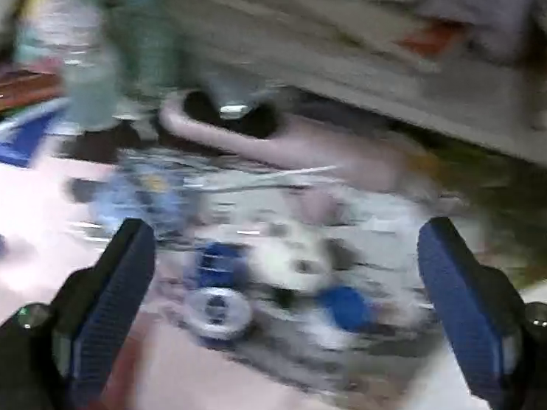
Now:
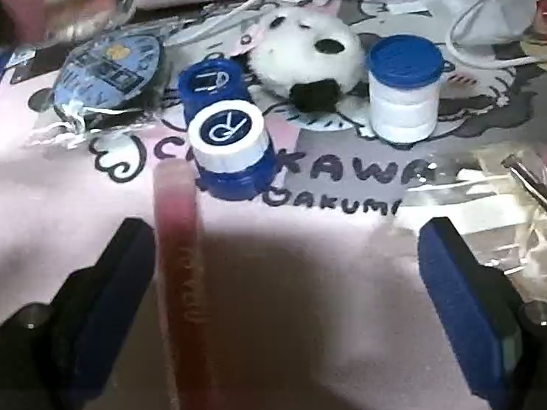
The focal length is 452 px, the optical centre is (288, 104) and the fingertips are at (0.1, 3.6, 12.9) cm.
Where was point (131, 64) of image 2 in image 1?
[163, 204]
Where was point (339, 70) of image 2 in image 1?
[306, 285]
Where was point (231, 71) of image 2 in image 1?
[234, 262]
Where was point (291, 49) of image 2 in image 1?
[279, 261]
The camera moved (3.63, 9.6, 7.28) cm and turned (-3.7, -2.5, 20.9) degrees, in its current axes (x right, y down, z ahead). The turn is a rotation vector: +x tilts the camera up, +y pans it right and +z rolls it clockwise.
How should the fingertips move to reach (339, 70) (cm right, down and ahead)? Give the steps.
In image 1: (306, 285)
Lens distortion: too large to triangulate
Estimated depth ≈ 19.4 cm
Right of the camera = (x - centre x) * depth / focal length = (339 - 288) * 19.4 / 452 = 2.2 cm
Down from the camera = (y - centre y) * depth / focal length = (70 - 104) * 19.4 / 452 = -1.5 cm
Offset = (right, down, depth) - fingertips = (2.2, -1.5, 19.4) - (0.1, 3.6, 12.9) = (2.1, -5.1, 6.5) cm
Would the fingertips close on that exact spot? no
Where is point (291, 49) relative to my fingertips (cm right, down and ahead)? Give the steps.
In image 1: (279, 261)
Lens distortion: small
Corrected for the turn = (279, 261) rotated by (3.7, 2.5, -20.9) degrees = (349, 219)
Parallax in y = 219 - 49 = 170 px
Pixels from centre = 219 - 104 = 115 px
Depth = (focal length * move down - pixels from centre * move ahead) / parallax = (452 * 9.6 - 115 * 7.28) / 170 = (4339.2 - 837.2) / 170 = 3502 / 170 = 20.6 cm
Right of the camera = (x - centre x) * depth / focal length = (291 - 288) * 20.6 / 452 = 0.1 cm
Down from the camera = (y - centre y) * depth / focal length = (49 - 104) * 20.6 / 452 = -2.5 cm
Offset = (right, down, depth) - fingertips = (0.1, -2.5, 20.6) - (0.1, 3.6, 12.9) = (0.0, -6.1, 7.7) cm
Would the fingertips close on that exact spot? no
